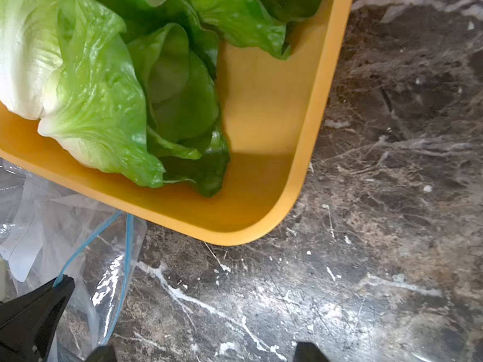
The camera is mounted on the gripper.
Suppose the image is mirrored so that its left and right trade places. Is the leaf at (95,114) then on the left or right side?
right

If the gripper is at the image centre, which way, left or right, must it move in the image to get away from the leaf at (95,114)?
right

